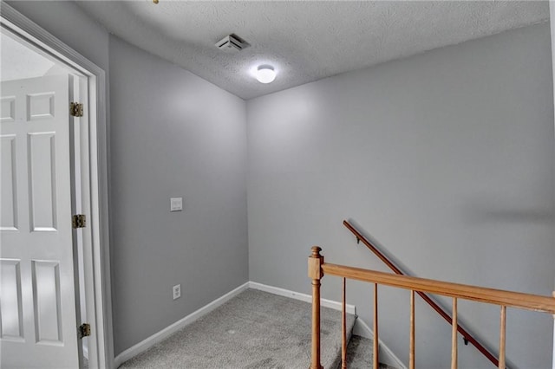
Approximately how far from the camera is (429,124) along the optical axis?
2062 millimetres

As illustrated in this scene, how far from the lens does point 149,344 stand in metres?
1.89

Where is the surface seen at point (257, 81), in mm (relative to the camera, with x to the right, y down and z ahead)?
(-213, -1076, 2551)

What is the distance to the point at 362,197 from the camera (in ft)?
7.72

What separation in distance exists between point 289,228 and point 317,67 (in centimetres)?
168

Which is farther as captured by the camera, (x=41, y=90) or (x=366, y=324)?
(x=366, y=324)

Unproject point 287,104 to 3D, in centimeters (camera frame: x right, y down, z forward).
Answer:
(11, -91, 276)

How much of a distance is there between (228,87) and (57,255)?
2.07 m

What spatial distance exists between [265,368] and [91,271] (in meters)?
1.32

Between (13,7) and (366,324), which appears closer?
(13,7)

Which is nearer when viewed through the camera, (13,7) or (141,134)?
(13,7)

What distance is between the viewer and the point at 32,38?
123 cm

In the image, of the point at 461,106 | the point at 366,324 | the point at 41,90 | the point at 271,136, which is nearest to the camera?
the point at 41,90

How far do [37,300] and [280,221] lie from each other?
2.04 m

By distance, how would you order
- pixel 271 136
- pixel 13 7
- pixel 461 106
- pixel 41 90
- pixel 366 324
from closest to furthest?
pixel 13 7 → pixel 41 90 → pixel 461 106 → pixel 366 324 → pixel 271 136

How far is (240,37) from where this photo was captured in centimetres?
183

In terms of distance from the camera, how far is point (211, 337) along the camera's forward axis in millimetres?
2016

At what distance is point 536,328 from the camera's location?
1718 mm

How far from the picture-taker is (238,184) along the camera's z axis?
9.57 ft

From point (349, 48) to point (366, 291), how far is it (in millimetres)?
2170

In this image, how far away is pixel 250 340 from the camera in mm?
1966

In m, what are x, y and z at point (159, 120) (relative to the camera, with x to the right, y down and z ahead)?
(-0.98, -0.53, 2.04)

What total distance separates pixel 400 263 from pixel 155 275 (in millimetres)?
2089
